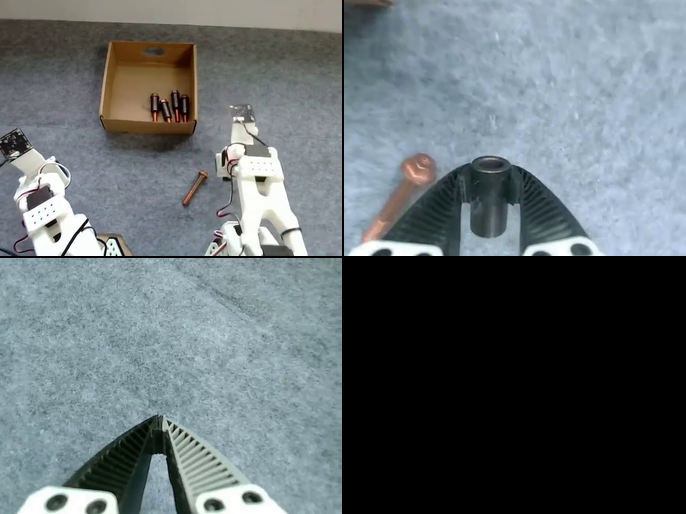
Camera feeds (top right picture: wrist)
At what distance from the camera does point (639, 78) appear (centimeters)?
13.4
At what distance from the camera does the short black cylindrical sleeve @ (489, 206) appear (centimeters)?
11.6
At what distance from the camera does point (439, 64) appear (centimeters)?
13.3
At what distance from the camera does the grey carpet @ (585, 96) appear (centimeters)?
13.7
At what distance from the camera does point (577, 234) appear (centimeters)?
8.2
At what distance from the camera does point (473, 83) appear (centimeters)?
13.5
